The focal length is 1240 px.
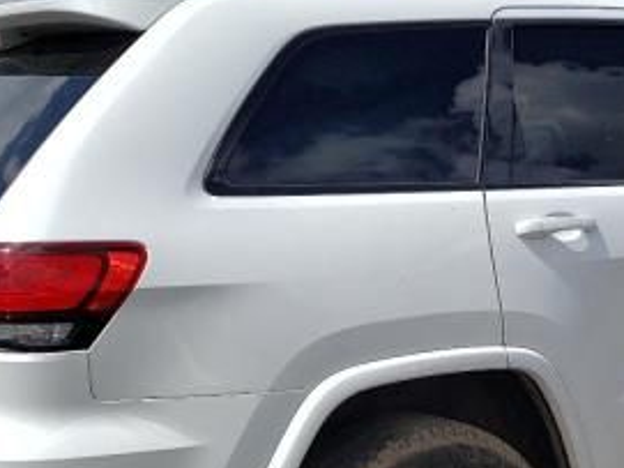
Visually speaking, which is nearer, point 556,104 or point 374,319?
point 374,319

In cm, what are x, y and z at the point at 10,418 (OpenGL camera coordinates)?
(-61, -37, -255)

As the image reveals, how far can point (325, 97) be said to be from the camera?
2.95m

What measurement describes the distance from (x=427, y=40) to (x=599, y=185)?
61cm

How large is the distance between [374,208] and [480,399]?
2.16 ft

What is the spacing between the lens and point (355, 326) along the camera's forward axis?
2.77m

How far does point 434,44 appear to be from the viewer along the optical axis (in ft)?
10.3

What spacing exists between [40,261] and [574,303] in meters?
1.34

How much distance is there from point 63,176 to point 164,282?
1.00 feet

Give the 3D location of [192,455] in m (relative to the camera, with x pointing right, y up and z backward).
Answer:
(-0.25, -0.46, -2.60)

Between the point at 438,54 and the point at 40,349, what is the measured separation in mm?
1258

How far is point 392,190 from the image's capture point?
9.66ft

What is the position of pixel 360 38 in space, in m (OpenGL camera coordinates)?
(0.12, 0.47, -3.03)

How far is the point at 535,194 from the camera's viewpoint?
3.14 metres

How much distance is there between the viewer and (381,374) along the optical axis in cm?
280

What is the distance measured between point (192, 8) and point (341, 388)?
918 mm

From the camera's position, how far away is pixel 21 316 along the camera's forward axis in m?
2.54

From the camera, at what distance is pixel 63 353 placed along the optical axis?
253cm

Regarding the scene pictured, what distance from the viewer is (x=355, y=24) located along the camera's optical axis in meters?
3.03
